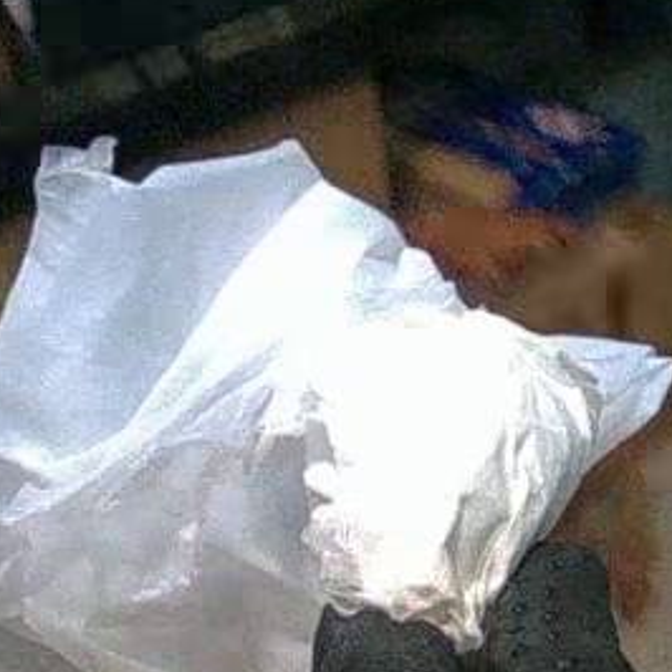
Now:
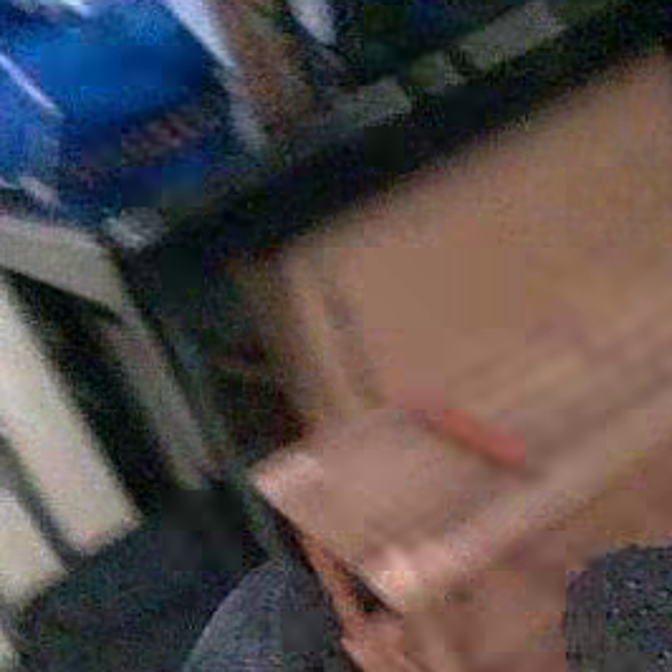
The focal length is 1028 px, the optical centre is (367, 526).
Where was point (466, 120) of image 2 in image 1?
[172, 123]
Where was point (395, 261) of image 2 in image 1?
hidden
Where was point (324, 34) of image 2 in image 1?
[24, 18]
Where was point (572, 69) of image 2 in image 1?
[278, 86]
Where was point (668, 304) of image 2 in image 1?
hidden
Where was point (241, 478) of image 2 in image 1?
out of view
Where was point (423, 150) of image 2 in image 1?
[127, 149]
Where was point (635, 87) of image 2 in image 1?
[339, 109]
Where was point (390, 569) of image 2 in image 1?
hidden
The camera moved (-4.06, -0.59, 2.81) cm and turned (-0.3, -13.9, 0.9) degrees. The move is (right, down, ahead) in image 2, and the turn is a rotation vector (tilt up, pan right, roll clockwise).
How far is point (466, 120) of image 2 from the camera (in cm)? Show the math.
In image 1: (172, 123)
Lens distortion: small
With the camera's turn undone = (172, 123) rotated by (0.3, 13.9, -0.9) degrees = (417, 125)
Disparity in x = 417 - 466 = -49 px
Pixels from centre = 417 - 367 = 50 px
Depth = (focal length * move right - pixels from centre * move ahead) / disparity = (1028 * (-4.06) - 50 * 2.81) / (-49) = (-4173.68 - 140.5) / (-49) = -4314.18 / (-49) = 88.0 cm
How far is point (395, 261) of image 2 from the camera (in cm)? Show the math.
In image 1: hidden, so can't triangulate
Estimated depth ~ 87.6 cm
